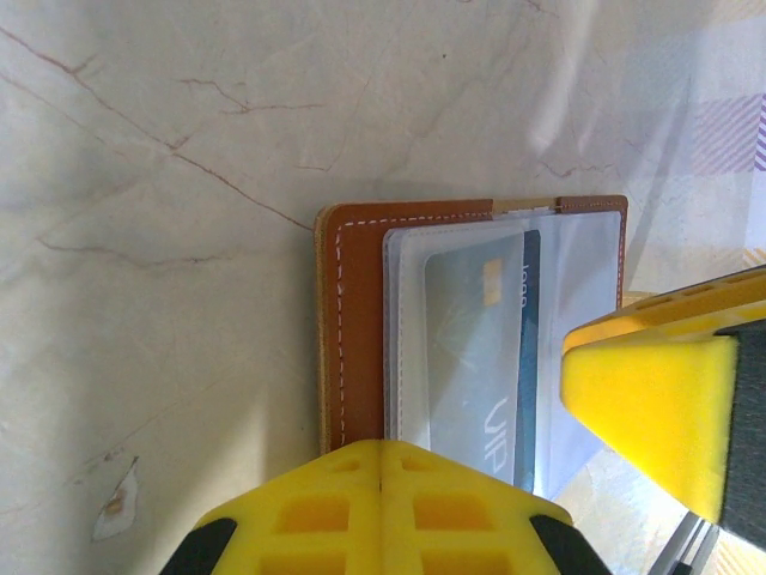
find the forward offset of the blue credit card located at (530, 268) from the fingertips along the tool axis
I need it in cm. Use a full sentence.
Along the gripper's pointing direction, the blue credit card located at (530, 268) lies ahead of the fingertips by 5 centimetres.
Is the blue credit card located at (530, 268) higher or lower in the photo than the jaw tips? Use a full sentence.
The blue credit card located at (530, 268) is higher in the photo.
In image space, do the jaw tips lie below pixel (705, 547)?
No.
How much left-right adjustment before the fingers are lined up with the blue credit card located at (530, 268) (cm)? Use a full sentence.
To line the gripper up with the blue credit card located at (530, 268), it needs to move 4 centimetres to the right.
